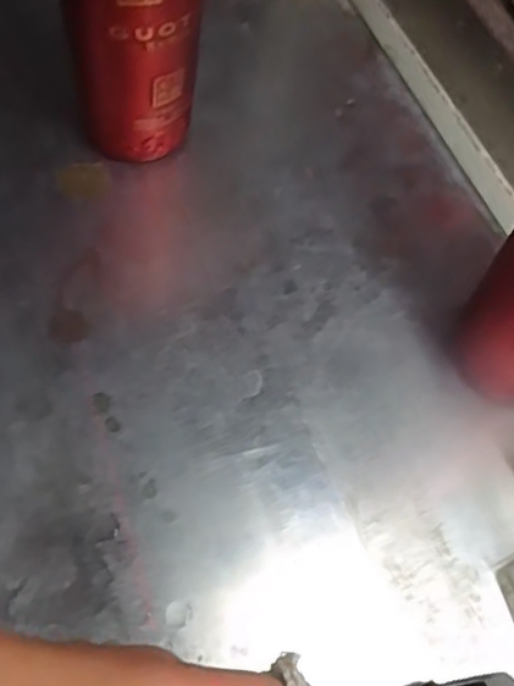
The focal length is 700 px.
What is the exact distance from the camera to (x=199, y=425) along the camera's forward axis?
1.269 feet

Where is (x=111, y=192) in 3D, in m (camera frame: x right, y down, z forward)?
(-0.100, -0.103, 0.471)

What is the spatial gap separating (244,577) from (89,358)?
0.150 m

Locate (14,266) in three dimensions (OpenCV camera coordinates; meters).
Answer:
(-0.151, -0.047, 0.425)

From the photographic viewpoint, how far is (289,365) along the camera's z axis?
41.3cm

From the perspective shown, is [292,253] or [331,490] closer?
[331,490]

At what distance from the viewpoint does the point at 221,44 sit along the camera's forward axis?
22.27 inches

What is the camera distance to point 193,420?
388 mm

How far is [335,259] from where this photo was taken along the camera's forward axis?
461 mm

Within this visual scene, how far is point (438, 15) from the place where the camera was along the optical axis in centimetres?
59.9

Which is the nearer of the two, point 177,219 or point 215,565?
point 215,565

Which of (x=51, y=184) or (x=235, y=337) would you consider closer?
(x=235, y=337)

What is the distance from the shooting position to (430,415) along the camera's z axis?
41.0 cm

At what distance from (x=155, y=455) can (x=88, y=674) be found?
170 millimetres

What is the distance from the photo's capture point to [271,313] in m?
0.429

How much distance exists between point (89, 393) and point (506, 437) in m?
0.237

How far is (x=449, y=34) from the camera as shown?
0.589m

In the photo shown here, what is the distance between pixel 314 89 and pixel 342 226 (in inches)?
5.45

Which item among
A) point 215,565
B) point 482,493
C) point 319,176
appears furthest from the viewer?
point 319,176

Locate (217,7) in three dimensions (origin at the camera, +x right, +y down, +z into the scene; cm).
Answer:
(-3.3, -27.2, 56.8)

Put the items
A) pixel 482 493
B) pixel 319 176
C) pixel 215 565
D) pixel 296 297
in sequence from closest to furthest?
pixel 215 565, pixel 482 493, pixel 296 297, pixel 319 176

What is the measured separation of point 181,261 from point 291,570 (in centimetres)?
19.9

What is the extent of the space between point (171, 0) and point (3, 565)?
30.8cm
